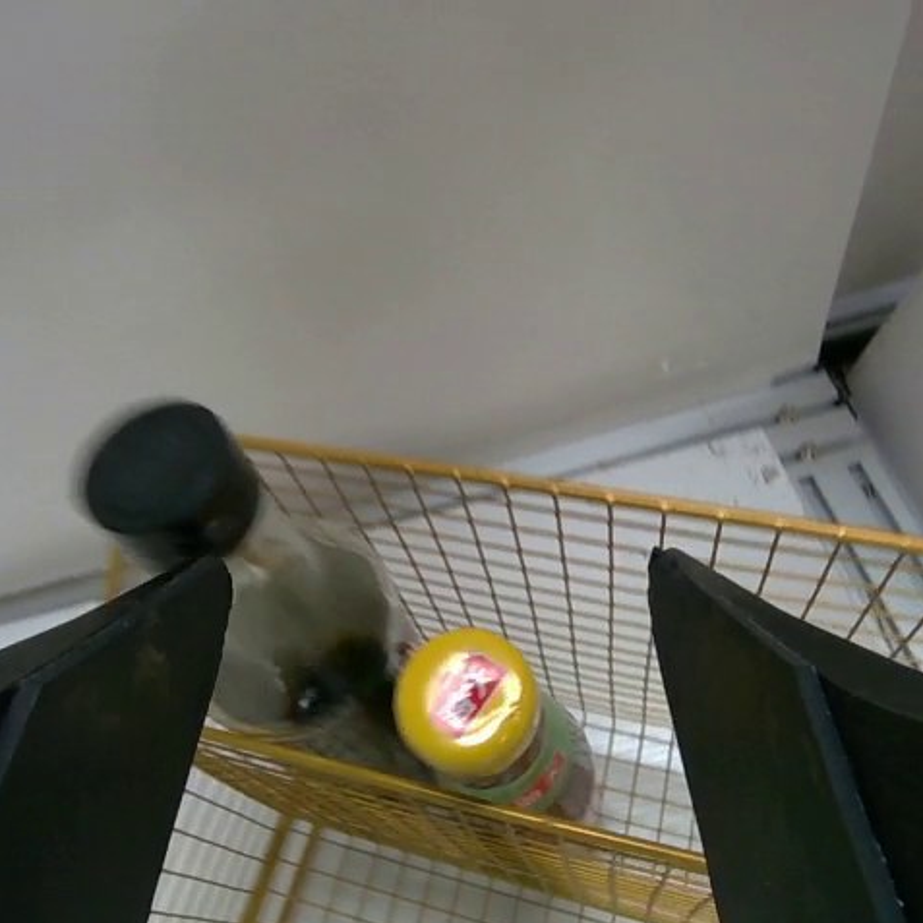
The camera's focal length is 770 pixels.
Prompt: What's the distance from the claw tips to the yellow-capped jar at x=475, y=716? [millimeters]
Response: The yellow-capped jar at x=475, y=716 is 42 mm away.

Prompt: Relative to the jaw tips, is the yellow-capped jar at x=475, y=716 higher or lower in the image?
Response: The yellow-capped jar at x=475, y=716 is lower in the image.

